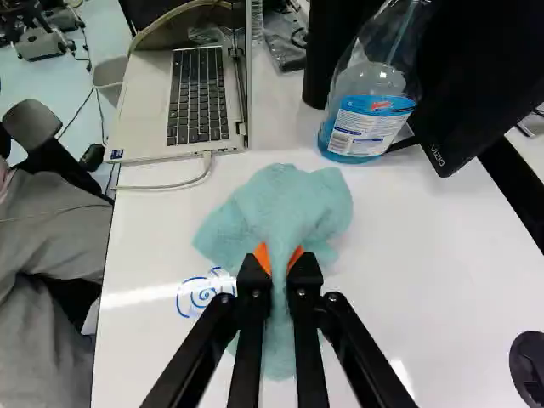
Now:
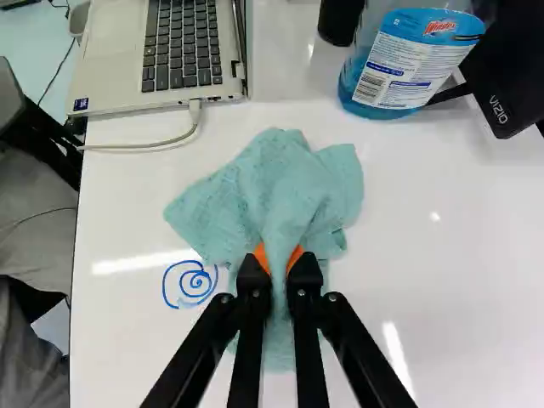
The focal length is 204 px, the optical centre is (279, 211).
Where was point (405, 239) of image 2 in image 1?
[375, 257]
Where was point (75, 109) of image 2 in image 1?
[112, 157]
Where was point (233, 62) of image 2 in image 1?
[237, 123]
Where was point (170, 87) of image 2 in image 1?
[188, 142]
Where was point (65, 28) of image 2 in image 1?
[83, 78]
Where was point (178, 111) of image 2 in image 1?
[194, 159]
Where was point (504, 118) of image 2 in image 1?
[442, 162]
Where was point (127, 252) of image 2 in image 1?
[149, 270]
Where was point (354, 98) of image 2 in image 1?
[328, 149]
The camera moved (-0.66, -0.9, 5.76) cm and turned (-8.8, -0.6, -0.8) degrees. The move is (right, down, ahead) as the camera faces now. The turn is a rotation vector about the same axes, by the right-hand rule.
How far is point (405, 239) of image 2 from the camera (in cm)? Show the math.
Same point in image 1: (375, 257)
Lens distortion: small
Without the rotation = (375, 257) rotated by (8.8, 0.6, 0.8) degrees = (375, 226)
Shift in x = 375 − 405 = -30 px
Pixels from centre = 375 − 279 = 96 px
Depth = (focal length × move right − pixels from centre × move ahead) / shift = (204 × (-0.66) − 96 × 5.76) / (-30) = (-134.64 − 552.96) / (-30) = -687.6 / (-30) = 22.9 cm
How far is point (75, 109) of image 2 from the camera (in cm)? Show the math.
Same point in image 1: (112, 157)
Lens distortion: too large to triangulate
Estimated depth ≈ 23.6 cm
